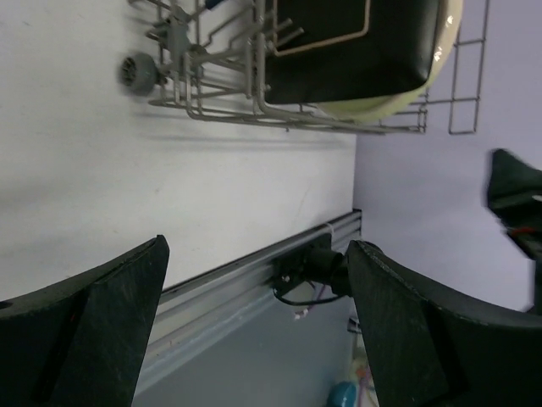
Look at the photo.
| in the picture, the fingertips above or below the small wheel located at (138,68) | below |
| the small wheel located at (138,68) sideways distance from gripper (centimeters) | left 10 |
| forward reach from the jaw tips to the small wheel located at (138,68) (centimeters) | 17 |
